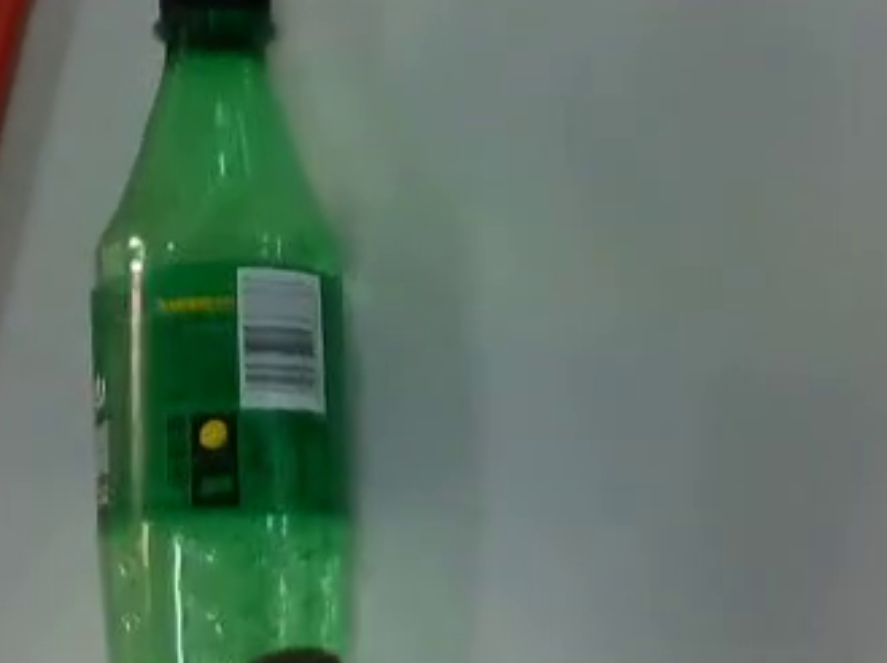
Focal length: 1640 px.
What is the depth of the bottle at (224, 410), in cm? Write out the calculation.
True span ≈ 5.9 cm
Edges: (96, 412), (347, 410)
Span in the image = √((347 - 96)² + (412 - 410)²) = 251 px
Depth = focal length · true span / span in the image = 1640 · 5.9 / 251 = 38.5 cm
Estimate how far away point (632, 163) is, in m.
0.444
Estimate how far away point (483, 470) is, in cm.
42.8
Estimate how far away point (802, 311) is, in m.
0.432
